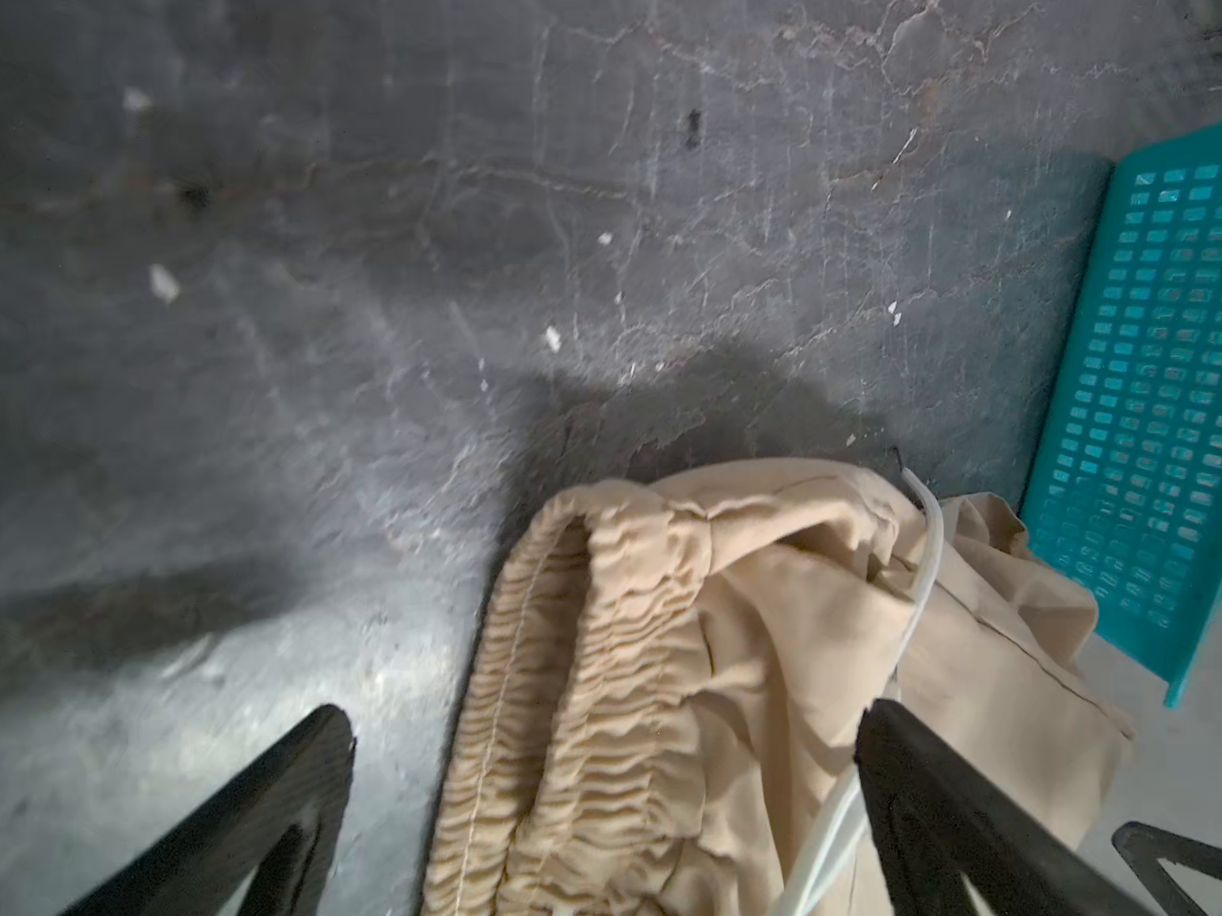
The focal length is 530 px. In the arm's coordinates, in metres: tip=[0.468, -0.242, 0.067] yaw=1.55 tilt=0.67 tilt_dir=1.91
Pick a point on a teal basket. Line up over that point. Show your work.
Teal basket: pixel (1205, 355)
Spot straight below the gripper: (485, 616)
Gap right in the image: about 0.406 m
Gap up in the image: about 0.041 m
Image right, in the arm's axes = (cos(yaw), sin(yaw)) = (cos(1.55), sin(1.55)) = (0.021, 1.000)
Image up, in the arm's axes = (-sin(yaw), cos(yaw)) = (-1.000, 0.021)
Move = gap right * image right + gap up * image up = 0.406 * (0.021, 1.000) + 0.041 * (-1.000, 0.021) = (-0.032, 0.407) m
Goal = tip + move = (0.468, -0.242) + (-0.032, 0.407) = (0.436, 0.165) m
Distance to move = sqrt((-0.032)^2 + 0.407^2) = 0.408 m
Lined up before the move (within 0.02 m)? 0.408 >= 0.02, so no
